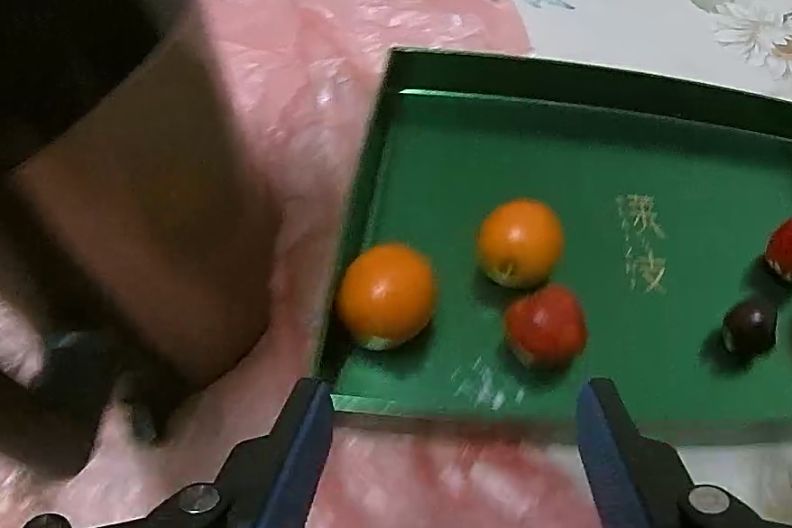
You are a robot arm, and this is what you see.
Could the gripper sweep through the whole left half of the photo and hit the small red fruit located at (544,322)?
no
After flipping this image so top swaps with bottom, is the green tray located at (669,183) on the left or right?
right
